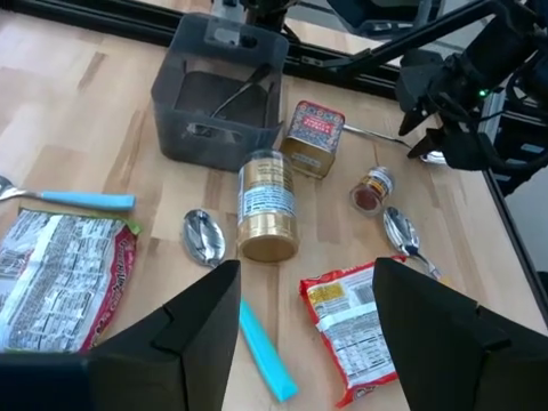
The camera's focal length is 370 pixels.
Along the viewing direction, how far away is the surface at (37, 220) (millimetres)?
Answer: 316 mm
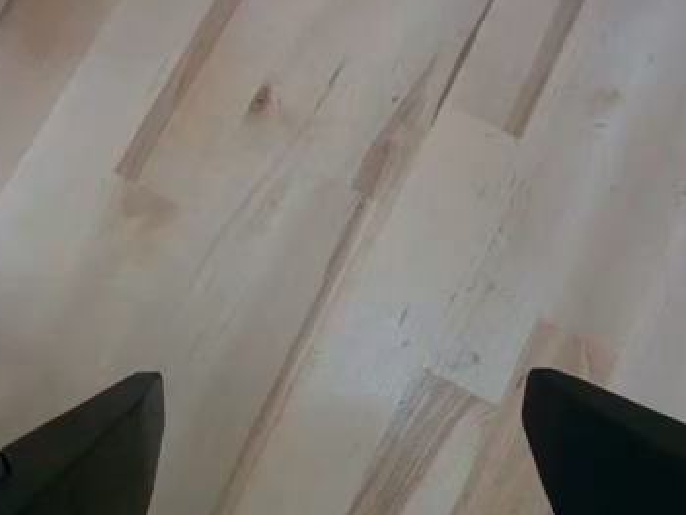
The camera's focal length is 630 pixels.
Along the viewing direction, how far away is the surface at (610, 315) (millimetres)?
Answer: 322 mm
